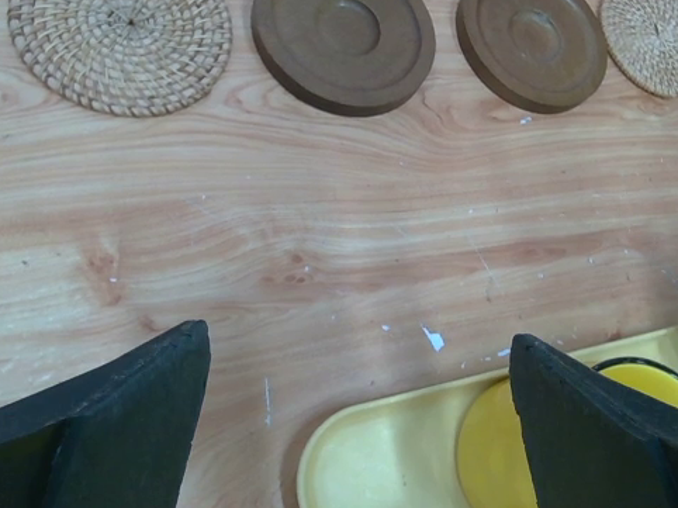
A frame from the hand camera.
Which one is deeper in the image, the point at (x=307, y=474) or the point at (x=234, y=165)?
the point at (x=234, y=165)
From the viewpoint of this shot, is the point at (x=183, y=111) under 30 inches away? (yes/no)
yes
Is the point at (x=132, y=438) nearer to the camera than the point at (x=241, y=359), or the other way round?
the point at (x=132, y=438)
Does the camera see the point at (x=33, y=61) at a greater distance than the point at (x=463, y=103)? (yes/no)
no
What's the 3D distance the point at (x=463, y=103) to the point at (x=241, y=359)? Round it.
8 inches
